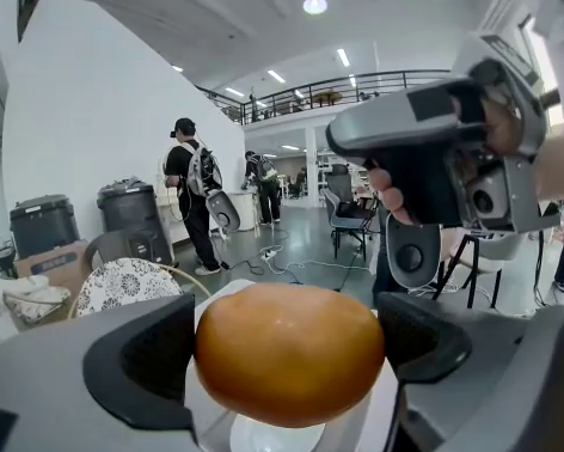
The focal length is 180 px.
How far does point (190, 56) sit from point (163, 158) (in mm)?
5474

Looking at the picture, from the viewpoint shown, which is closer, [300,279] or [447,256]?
[447,256]

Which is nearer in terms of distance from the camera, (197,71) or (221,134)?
(221,134)

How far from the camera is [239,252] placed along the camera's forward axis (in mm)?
2477

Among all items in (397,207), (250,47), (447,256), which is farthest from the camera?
(250,47)

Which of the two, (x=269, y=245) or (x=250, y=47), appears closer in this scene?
(x=269, y=245)

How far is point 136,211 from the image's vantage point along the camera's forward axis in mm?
1426

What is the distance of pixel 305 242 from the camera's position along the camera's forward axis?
269.2 centimetres

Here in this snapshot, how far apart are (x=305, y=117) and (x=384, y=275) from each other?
4607mm

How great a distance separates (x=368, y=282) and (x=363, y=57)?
7250mm

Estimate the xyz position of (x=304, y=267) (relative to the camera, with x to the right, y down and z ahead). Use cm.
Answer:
(24.4, 46.2, 198.7)

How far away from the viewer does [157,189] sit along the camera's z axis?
2.20m

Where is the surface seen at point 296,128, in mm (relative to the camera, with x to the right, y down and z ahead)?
(413, -2736, 4631)

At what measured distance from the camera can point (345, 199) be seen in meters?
2.36

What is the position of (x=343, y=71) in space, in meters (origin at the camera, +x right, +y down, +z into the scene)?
(2.380, -5.983, 5.357)

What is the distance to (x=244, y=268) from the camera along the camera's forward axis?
203.8 centimetres

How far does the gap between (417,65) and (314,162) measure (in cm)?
477.4

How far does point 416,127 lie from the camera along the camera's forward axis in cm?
6.9

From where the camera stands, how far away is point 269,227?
3.51 meters

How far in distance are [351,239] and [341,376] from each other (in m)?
2.72

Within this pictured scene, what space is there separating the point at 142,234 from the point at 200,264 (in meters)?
0.79

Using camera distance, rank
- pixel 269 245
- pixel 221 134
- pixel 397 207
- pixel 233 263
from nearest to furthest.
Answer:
pixel 397 207 → pixel 233 263 → pixel 269 245 → pixel 221 134

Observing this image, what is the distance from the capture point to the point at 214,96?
4487 mm
